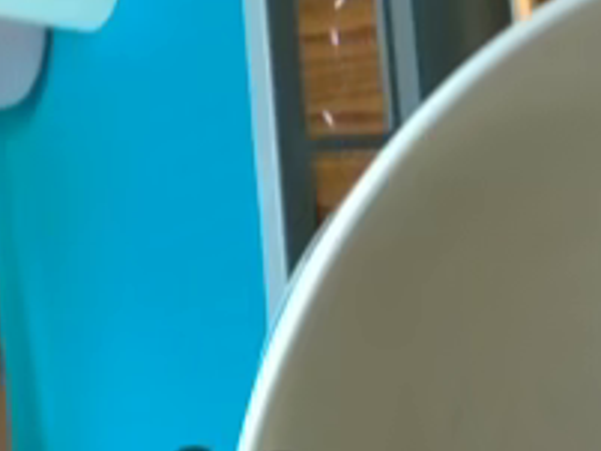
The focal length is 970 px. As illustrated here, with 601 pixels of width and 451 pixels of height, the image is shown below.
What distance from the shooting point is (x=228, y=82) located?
0.407 metres

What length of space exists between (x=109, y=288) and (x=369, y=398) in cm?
39.9

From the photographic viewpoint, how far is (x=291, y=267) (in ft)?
0.744

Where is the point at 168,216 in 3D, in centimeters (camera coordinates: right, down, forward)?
(-6.2, -0.5, 45.2)

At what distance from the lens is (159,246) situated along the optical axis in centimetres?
46.1

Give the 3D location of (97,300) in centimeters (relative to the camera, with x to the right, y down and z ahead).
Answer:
(-10.9, 3.9, 51.7)

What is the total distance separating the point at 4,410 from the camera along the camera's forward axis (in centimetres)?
63.8

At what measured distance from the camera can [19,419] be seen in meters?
0.592

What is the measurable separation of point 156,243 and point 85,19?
0.400ft

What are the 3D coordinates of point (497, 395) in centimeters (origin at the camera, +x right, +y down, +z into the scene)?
(2.6, 2.3, 13.4)

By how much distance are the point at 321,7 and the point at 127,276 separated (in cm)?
19.1

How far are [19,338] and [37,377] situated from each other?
0.093ft

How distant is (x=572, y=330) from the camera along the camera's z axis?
13.5cm

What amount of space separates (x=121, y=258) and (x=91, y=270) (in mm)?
37

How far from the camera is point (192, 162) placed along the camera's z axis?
0.432 m

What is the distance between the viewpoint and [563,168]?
0.123 m

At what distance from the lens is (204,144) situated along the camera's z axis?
42.5 centimetres
